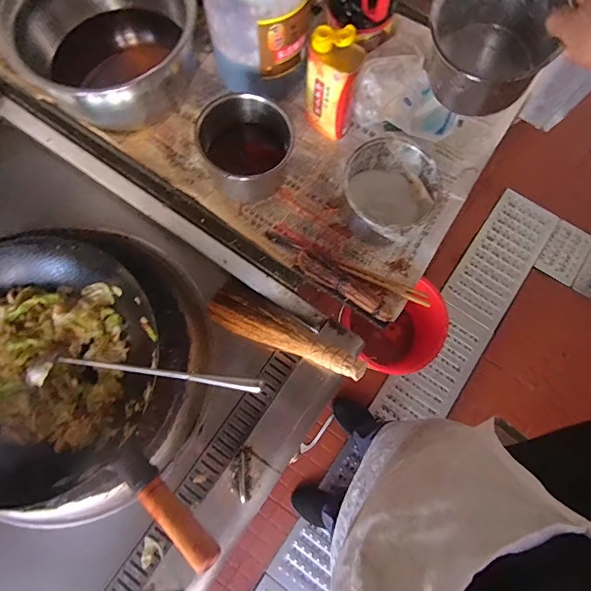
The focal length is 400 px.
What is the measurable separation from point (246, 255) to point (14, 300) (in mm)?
403

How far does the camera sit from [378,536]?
1.090ft

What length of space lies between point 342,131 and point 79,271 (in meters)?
0.53

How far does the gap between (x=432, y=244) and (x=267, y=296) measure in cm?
31.1

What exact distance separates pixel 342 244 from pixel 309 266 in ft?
0.27

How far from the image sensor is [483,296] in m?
1.57

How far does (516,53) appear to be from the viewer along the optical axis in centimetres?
56.1

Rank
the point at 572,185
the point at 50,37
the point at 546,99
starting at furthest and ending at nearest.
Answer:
1. the point at 572,185
2. the point at 546,99
3. the point at 50,37

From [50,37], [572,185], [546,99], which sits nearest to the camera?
[50,37]

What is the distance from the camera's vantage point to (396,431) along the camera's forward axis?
0.83 metres

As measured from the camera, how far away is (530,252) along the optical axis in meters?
1.64

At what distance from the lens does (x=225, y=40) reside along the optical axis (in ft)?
2.12

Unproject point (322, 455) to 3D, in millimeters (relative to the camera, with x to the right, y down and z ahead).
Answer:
(97, 577, 1435)

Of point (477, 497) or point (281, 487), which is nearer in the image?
point (477, 497)

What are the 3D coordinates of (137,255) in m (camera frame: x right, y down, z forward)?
(-0.292, -0.073, 0.735)

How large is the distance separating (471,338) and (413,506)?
136.0cm

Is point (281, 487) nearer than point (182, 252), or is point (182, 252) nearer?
point (182, 252)

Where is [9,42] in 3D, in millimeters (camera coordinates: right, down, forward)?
(-441, -390, 615)

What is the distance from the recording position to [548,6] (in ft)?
1.60

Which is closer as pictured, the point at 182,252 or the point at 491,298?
the point at 182,252

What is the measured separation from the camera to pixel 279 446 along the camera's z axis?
691 mm

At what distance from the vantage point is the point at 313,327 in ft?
2.38

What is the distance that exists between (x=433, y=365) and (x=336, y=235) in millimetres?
1003
